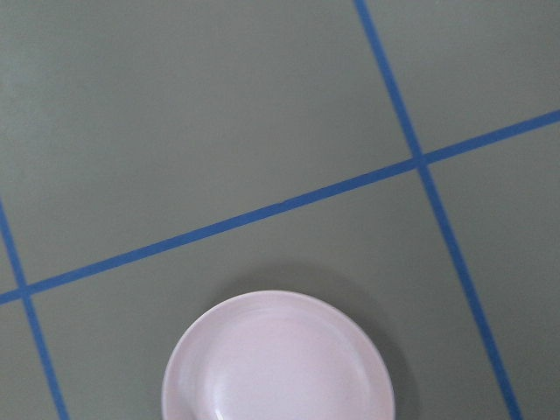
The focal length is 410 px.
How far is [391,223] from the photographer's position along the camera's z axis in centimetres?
37.2

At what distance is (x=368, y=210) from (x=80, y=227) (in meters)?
0.280

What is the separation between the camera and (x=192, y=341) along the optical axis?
0.366m

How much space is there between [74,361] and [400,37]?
439 millimetres

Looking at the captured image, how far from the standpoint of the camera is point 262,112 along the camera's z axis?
0.386 m

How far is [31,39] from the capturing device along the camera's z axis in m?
0.409

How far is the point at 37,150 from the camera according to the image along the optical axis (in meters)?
0.405

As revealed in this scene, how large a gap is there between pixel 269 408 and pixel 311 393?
0.135ft

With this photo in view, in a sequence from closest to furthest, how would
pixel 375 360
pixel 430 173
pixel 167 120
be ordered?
pixel 375 360, pixel 430 173, pixel 167 120

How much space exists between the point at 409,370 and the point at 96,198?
336 mm

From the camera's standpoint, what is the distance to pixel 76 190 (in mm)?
400

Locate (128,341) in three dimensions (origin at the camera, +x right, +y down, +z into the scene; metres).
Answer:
(-0.146, 0.125, 0.391)

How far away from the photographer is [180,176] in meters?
0.391

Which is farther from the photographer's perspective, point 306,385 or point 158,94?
point 158,94

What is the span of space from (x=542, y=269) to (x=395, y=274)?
0.129 meters

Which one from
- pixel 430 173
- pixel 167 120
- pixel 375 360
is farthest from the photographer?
pixel 167 120

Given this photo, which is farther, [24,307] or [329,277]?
[24,307]

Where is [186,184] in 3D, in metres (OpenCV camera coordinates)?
(-0.090, -0.027, 0.391)

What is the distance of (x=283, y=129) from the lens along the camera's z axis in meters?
0.384

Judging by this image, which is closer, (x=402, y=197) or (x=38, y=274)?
(x=402, y=197)

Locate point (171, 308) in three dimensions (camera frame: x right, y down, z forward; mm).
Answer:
(-104, 92, 388)

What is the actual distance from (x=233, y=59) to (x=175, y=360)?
0.284m

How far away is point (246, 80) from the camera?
1.274 ft
